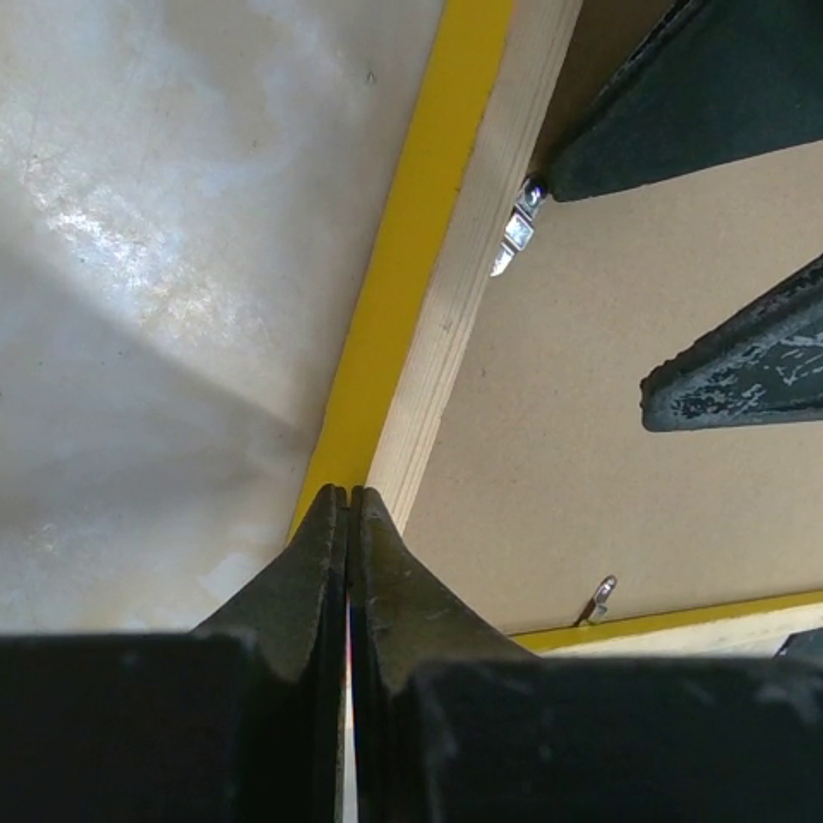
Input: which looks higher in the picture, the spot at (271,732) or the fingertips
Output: the fingertips
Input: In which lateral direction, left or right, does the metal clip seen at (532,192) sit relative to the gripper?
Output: right
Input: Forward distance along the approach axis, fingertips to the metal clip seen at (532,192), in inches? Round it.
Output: approx. 2 inches
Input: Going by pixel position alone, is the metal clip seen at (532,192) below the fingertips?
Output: no
